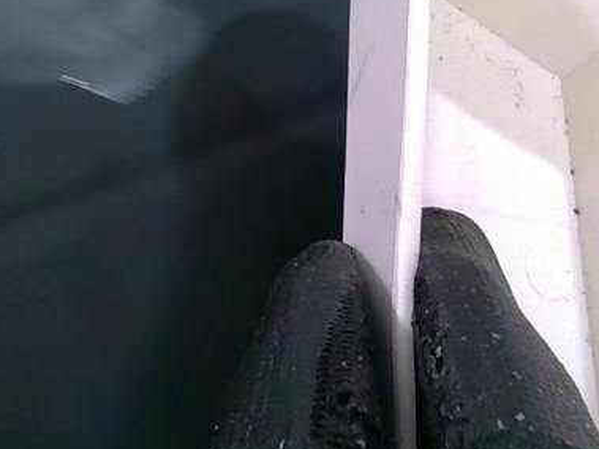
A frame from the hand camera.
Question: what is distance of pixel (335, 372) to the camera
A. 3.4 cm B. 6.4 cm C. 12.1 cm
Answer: B.

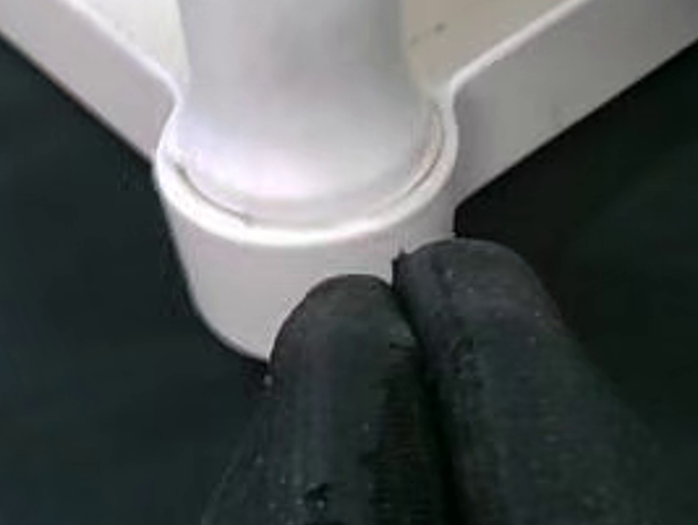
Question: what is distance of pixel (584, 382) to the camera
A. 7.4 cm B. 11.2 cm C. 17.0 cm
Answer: A.

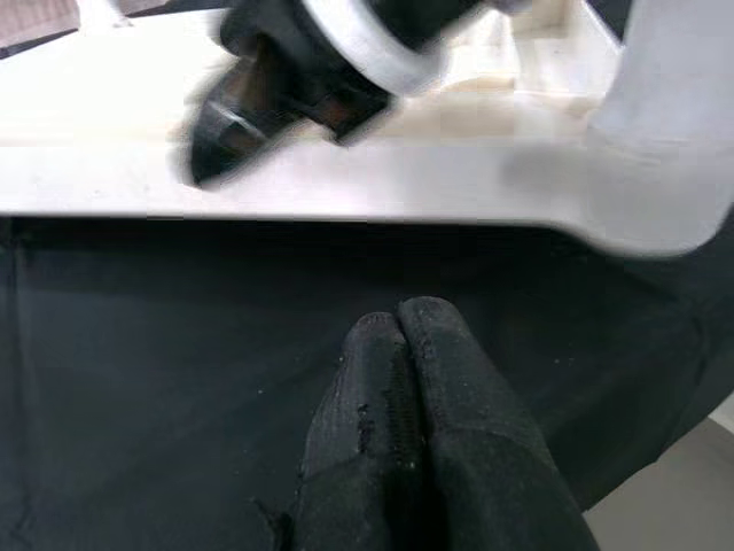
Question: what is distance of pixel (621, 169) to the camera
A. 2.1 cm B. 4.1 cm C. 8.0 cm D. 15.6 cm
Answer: D.

